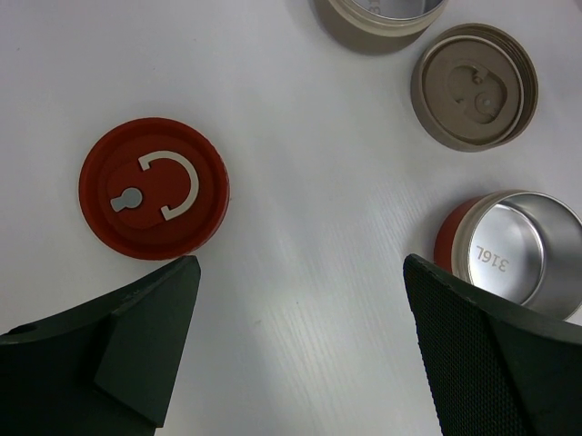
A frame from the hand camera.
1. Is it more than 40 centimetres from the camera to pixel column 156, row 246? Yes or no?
no
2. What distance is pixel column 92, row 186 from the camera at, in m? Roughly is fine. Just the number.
0.27
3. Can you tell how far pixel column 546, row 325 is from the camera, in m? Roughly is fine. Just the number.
0.08
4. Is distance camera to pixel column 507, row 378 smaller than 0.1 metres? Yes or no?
yes
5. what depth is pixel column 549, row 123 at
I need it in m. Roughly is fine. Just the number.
0.34
